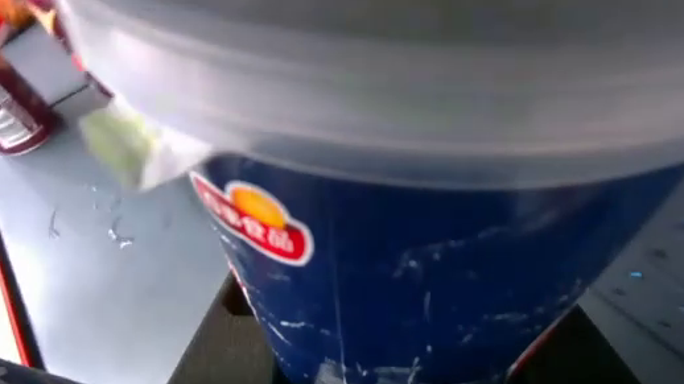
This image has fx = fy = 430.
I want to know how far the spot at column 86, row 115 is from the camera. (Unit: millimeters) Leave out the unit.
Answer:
429
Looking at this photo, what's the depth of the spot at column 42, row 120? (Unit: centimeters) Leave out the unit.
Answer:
41.9
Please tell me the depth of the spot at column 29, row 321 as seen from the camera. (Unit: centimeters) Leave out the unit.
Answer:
30.7
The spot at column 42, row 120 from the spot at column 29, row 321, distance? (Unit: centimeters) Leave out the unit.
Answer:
20.9
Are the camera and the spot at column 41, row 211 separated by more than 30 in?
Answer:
no
